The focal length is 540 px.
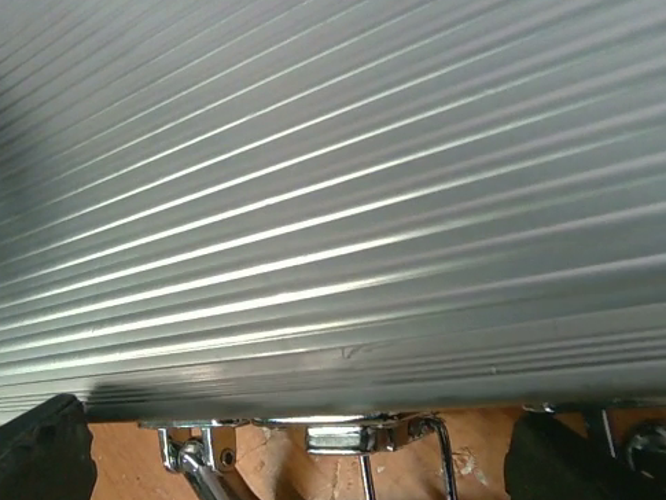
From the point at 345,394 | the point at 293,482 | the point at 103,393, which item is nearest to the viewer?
the point at 345,394

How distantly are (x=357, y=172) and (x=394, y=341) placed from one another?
0.86 inches

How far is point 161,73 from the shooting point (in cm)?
9.3

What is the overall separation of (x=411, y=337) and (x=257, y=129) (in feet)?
0.125

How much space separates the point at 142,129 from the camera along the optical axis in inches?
3.70

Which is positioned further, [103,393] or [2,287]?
[2,287]

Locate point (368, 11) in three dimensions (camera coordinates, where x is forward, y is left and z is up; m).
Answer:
(0.071, -0.005, 0.031)

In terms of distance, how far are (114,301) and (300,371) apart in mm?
40

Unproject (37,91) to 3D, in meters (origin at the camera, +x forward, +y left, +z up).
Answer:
(0.118, 0.068, 0.036)

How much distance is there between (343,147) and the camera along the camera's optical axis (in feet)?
0.233

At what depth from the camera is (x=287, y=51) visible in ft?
0.255

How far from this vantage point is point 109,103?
0.331 feet

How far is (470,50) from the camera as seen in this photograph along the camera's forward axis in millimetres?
63

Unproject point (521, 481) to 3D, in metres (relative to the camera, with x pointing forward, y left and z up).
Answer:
(0.093, -0.031, -0.039)

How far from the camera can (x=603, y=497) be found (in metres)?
0.069

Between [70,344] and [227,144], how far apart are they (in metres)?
0.049

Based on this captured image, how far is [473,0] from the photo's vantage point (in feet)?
0.208

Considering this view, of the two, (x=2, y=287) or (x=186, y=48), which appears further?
(x=2, y=287)

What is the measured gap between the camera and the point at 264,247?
7.6 centimetres

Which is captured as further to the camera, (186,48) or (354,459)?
(354,459)

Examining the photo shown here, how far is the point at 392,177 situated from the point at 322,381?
27mm

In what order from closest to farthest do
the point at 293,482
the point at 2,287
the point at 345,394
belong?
the point at 345,394
the point at 2,287
the point at 293,482

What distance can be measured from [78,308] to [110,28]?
0.056 metres
